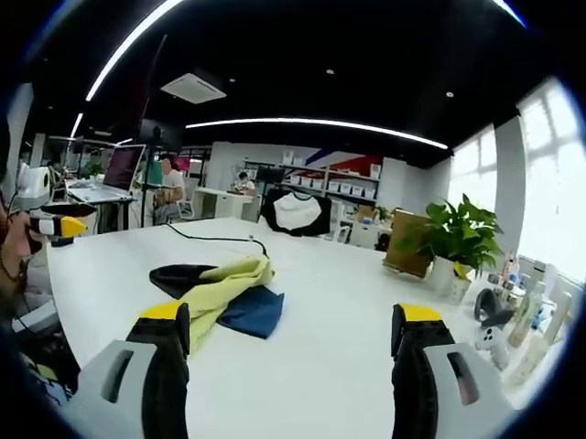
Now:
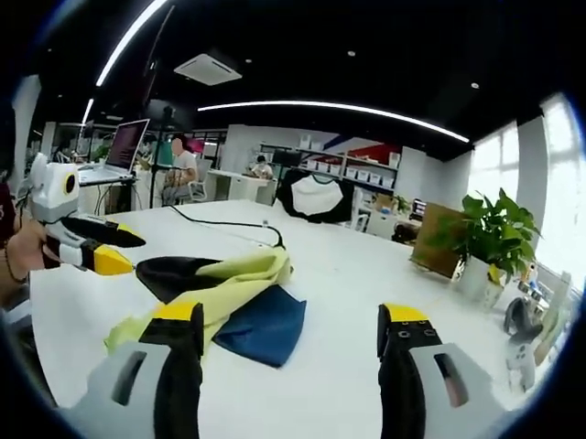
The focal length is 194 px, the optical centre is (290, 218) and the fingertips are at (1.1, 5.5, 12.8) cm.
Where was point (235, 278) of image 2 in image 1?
[230, 277]
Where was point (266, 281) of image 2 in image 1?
[253, 278]
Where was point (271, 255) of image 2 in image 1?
[256, 260]
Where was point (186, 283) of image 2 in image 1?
[191, 284]
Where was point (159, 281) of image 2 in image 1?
[170, 284]
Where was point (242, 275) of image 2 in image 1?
[235, 274]
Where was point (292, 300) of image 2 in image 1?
[273, 295]
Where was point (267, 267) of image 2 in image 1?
[253, 268]
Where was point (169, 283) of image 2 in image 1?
[178, 285]
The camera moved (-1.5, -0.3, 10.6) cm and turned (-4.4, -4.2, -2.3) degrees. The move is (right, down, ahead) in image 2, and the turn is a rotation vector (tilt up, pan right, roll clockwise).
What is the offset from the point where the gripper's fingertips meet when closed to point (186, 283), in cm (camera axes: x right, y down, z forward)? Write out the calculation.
In image 1: (191, 284)
Lens distortion: large, but it mostly cancels out here
With the camera's turn undone = (191, 284) rotated by (4.4, 4.2, 2.3) degrees = (208, 262)
Disparity in x = 208 - 186 = 22 px
Pixels from centre = 208 - 290 = -82 px
Depth = (focal length * move right - pixels from centre * move ahead) / disparity = (194 * (-1.5) - (-82) * 10.6) / 22 = (-291 - (-869.2)) / 22 = 578.2 / 22 = 26.3 cm
Right of the camera: about -16.6 cm
Down from the camera: about 10.4 cm
Offset = (right, down, depth) - fingertips = (-16.6, 10.4, 26.3) - (1.1, 5.5, 12.8) = (-17.7, 4.9, 13.5) cm
Would closing now pinch that exact spot? no
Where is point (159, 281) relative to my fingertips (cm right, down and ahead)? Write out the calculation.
In image 1: (170, 284)
Lens distortion: large, but it mostly cancels out here
With the camera's turn undone = (170, 284) rotated by (4.4, 4.2, 2.3) degrees = (189, 261)
Disparity in x = 189 - 159 = 30 px
Pixels from centre = 189 - 290 = -101 px
Depth = (focal length * move right - pixels from centre * move ahead) / disparity = (194 * (-1.5) - (-101) * 10.6) / 30 = (-291 - (-1070.6)) / 30 = 779.6 / 30 = 26.0 cm
Right of the camera: about -22.2 cm
Down from the camera: about 10.6 cm
Offset = (right, down, depth) - fingertips = (-22.2, 10.6, 26.0) - (1.1, 5.5, 12.8) = (-23.3, 5.1, 13.2) cm
Would closing now pinch that exact spot? no
